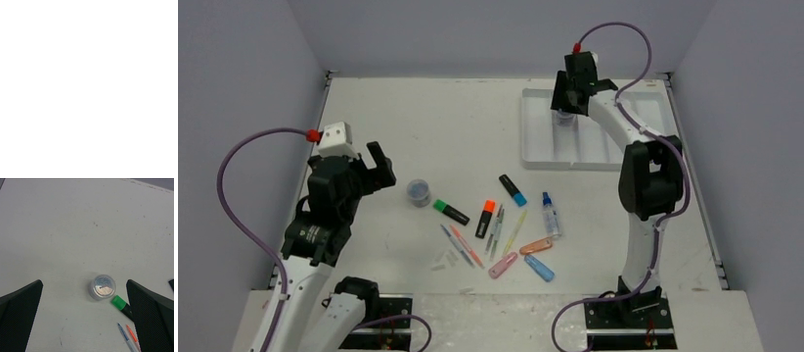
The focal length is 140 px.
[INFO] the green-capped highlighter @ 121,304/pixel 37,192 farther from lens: pixel 37,192
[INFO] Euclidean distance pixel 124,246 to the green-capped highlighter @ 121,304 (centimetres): 17.8
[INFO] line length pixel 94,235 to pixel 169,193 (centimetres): 37.1
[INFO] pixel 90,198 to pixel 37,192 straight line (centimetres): 16.8
